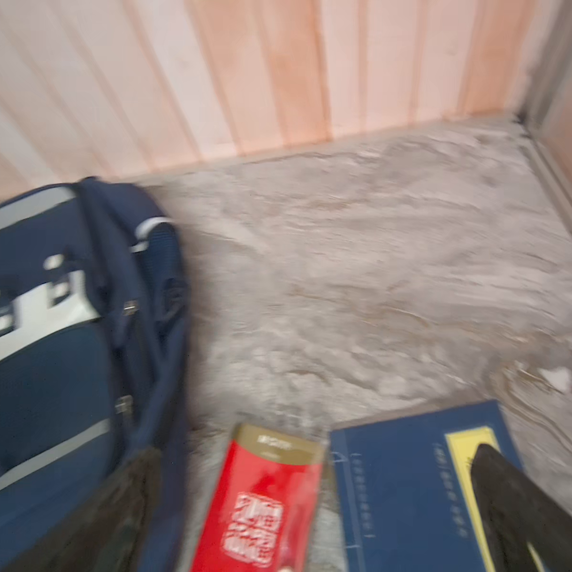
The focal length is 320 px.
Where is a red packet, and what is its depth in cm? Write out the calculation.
Pixel: (260, 494)
Endpoints: (213, 496), (313, 520)
Size in pixels = √((313 - 213)² + (520 - 496)²) = 103 px
Physical size ≈ 7.8 cm
Distance = focal length · physical size / size in pixels = 320 · 7.8 / 103 = 24.2 cm
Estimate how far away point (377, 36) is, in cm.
38.3
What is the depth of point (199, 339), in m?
0.324
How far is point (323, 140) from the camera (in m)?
0.483
